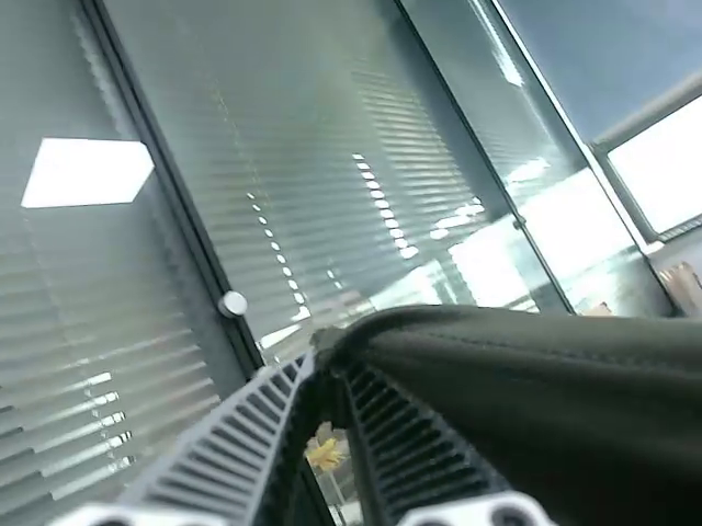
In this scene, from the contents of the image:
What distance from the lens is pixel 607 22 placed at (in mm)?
2196

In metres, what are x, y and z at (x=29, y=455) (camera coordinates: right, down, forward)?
(-0.277, 0.165, 0.425)

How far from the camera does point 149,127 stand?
2.132 ft

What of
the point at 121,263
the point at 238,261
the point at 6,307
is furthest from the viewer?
the point at 238,261

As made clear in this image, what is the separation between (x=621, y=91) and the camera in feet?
7.256

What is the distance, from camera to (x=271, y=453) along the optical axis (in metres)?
0.091

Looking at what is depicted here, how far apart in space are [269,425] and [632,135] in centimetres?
254.8

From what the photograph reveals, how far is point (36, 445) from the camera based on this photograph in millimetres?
431

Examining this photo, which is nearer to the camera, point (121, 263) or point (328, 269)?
point (121, 263)

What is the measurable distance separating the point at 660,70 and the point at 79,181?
2400mm

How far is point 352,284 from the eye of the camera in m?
0.856

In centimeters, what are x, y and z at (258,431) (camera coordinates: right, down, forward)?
(-1.8, 3.3, 9.6)

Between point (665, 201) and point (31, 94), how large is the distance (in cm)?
249.6

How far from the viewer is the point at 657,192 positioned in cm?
229.3

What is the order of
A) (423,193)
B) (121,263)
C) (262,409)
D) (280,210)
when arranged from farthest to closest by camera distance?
(423,193)
(280,210)
(121,263)
(262,409)

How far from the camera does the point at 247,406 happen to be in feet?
0.335

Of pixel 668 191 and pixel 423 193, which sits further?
pixel 668 191

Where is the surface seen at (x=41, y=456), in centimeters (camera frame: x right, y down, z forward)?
(-27.0, 16.8, 43.0)

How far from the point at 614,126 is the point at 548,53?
1.483 ft

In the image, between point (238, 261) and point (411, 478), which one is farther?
point (238, 261)

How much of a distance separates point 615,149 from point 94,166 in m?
2.368

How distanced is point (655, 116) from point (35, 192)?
7.933ft

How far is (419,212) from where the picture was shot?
1.121 metres
